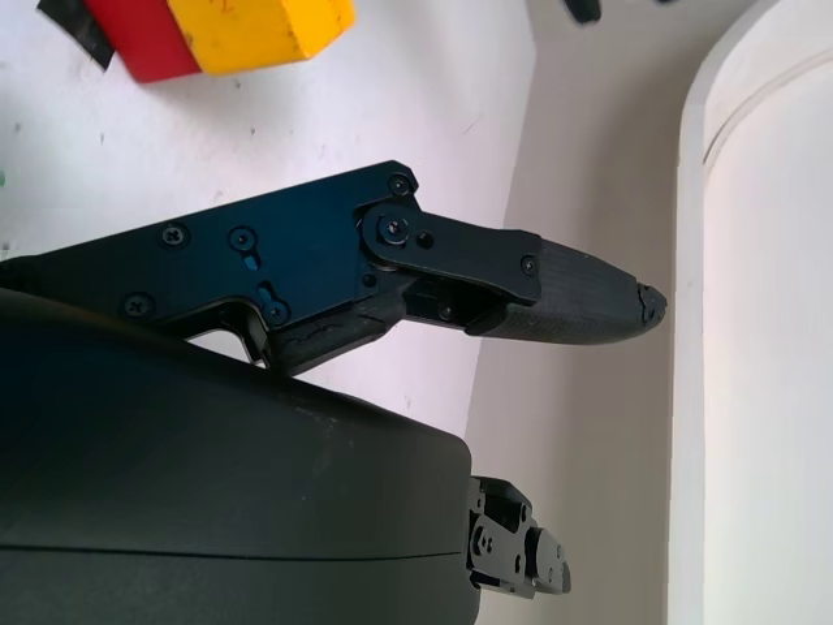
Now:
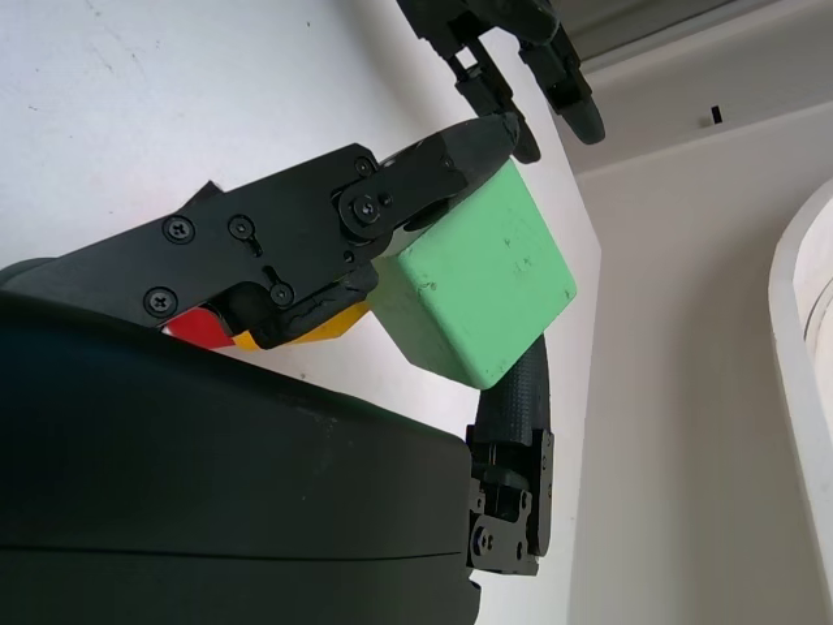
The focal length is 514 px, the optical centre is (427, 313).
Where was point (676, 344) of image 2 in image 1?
[592, 161]
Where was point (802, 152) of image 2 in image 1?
out of view
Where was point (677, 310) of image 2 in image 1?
[598, 128]
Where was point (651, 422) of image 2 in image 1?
[560, 232]
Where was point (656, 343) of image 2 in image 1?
[574, 159]
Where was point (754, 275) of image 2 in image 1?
[673, 97]
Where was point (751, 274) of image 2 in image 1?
[671, 96]
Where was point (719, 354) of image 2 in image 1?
[628, 173]
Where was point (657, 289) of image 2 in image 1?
[583, 106]
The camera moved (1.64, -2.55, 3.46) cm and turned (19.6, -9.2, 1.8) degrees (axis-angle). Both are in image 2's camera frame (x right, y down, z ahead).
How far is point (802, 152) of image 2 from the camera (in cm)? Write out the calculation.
In image 1: out of view, so can't triangulate
Depth ≈ 115.7 cm
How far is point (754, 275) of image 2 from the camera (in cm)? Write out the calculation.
In image 1: (673, 97)
Lens distortion: small
Without the rotation = (673, 97) rotated by (-19.6, 9.2, -1.8) degrees = (753, 266)
Disparity in y = 266 - 275 = -9 px, too small to triangulate
Depth ≈ 101.7 cm
